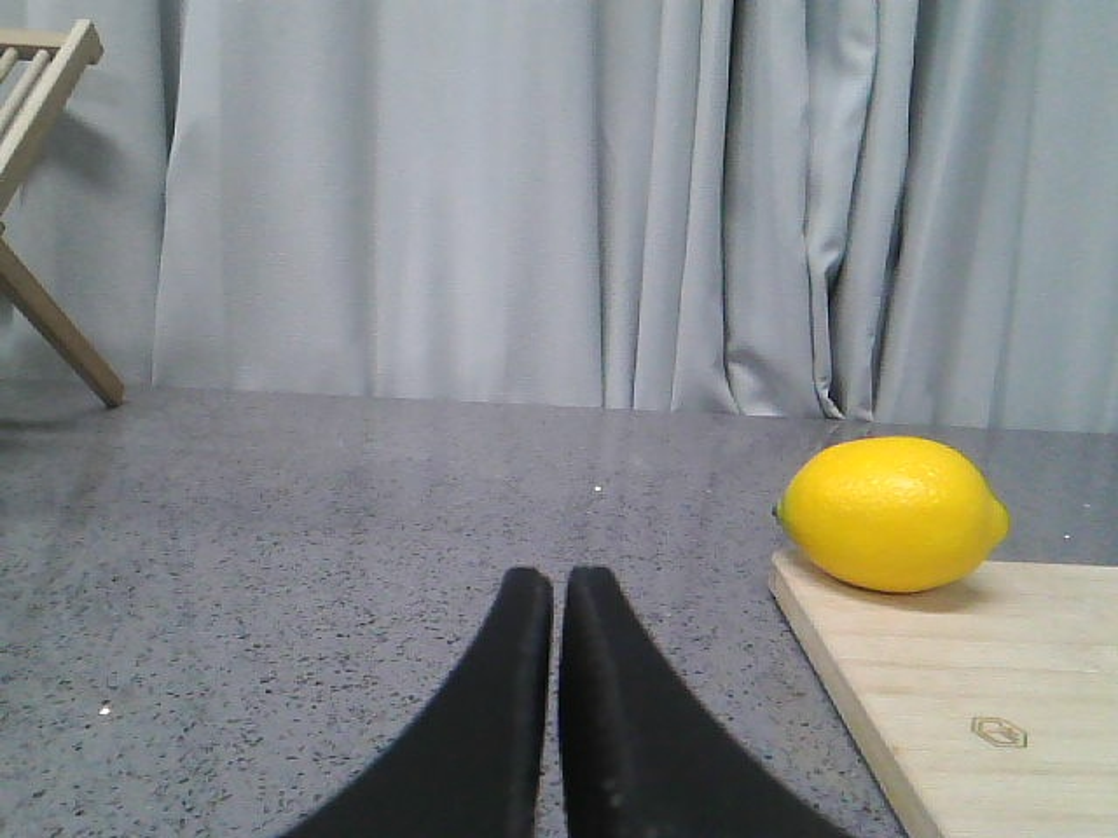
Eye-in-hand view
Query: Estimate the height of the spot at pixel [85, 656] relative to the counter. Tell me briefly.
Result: Its height is 0.0 inches.
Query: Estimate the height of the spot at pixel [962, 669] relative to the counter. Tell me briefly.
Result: Its height is 0.7 inches.
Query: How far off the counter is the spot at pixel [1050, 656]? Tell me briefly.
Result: It's 0.7 inches up.
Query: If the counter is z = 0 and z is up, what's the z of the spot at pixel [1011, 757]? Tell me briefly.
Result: Its height is 0.7 inches.
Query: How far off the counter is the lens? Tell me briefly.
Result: It's 7.3 inches up.
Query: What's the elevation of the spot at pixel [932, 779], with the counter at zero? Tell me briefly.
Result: It's 0.7 inches up.
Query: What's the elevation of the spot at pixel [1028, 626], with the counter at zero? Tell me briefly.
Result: Its height is 0.7 inches.
